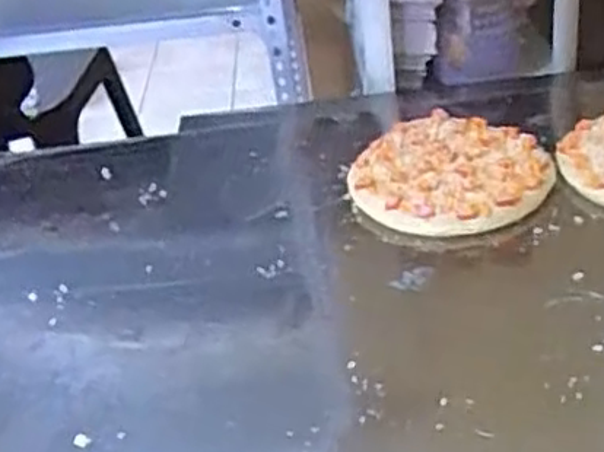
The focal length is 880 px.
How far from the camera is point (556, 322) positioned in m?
0.70

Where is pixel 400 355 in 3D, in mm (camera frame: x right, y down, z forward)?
(78, 103, 691)

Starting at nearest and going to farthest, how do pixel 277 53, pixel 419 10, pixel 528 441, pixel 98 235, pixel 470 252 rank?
pixel 528 441, pixel 470 252, pixel 98 235, pixel 419 10, pixel 277 53

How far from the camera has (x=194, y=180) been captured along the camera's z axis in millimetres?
1007

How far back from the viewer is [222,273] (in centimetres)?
84.2

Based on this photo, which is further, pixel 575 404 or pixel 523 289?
pixel 523 289

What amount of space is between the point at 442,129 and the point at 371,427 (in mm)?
396

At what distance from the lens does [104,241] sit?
919 millimetres

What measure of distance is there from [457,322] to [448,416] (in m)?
0.11

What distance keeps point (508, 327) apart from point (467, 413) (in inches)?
4.03

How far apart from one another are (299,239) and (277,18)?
0.53 meters

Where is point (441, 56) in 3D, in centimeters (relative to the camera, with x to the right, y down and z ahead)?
(18.4, -22.3, 115.1)

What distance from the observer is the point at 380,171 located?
0.88m

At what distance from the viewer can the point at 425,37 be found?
113.2 centimetres

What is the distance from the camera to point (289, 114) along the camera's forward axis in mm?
1146

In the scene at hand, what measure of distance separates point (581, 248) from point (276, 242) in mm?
291

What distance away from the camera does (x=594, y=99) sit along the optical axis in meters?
0.99

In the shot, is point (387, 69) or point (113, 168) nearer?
point (113, 168)

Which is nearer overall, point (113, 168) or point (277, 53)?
point (113, 168)

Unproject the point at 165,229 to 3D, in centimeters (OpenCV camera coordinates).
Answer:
(-13.7, 0.4, 92.4)

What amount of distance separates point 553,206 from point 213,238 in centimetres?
33.8

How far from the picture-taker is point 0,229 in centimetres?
94.9

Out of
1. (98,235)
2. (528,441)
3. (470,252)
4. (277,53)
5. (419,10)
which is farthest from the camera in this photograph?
(277,53)
